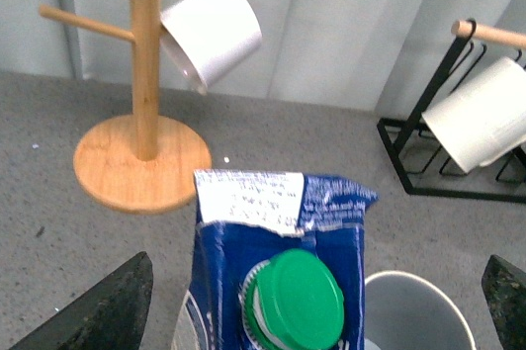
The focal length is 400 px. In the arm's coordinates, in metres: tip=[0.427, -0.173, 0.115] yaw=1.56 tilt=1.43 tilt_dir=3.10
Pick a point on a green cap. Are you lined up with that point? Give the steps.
Green cap: at (294, 299)
Where the gripper would land if lowered straight down: (301, 304)
Offset right in the picture: about -0.002 m
Offset up in the picture: about 0.001 m
Picture right, in the arm's axes = (cos(yaw), sin(yaw)) = (cos(1.56), sin(1.56)) = (0.011, 1.000)
Picture up, in the arm's axes = (-sin(yaw), cos(yaw)) = (-1.000, 0.011)
Move = offset right * picture right + offset up * picture up = -0.002 * (0.011, 1.000) + 0.001 * (-1.000, 0.011) = (-0.001, -0.002) m
Target = tip + move = (0.427, -0.173) + (-0.001, -0.002) = (0.426, -0.175) m
Length of the move = sqrt((-0.001)^2 + (-0.002)^2) = 0.002 m
Lined up (within 0.02 m)? 0.002 < 0.02, so yes
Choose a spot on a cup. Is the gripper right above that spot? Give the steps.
Cup: at (496, 111)
Where the gripper would land if lowered straight down: (301, 304)
Offset right in the picture: about 0.227 m
Offset up in the picture: about 0.293 m
Picture right, in the arm's axes = (cos(yaw), sin(yaw)) = (cos(1.56), sin(1.56)) = (0.011, 1.000)
Picture up, in the arm's axes = (-sin(yaw), cos(yaw)) = (-1.000, 0.011)
Move = offset right * picture right + offset up * picture up = 0.227 * (0.011, 1.000) + 0.293 * (-1.000, 0.011) = (-0.291, 0.230) m
Target = tip + move = (0.427, -0.173) + (-0.291, 0.230) = (0.136, 0.057) m
Length of the move = sqrt((-0.291)^2 + 0.230^2) = 0.371 m
Lined up (within 0.02 m)? 0.371 >= 0.02, so no
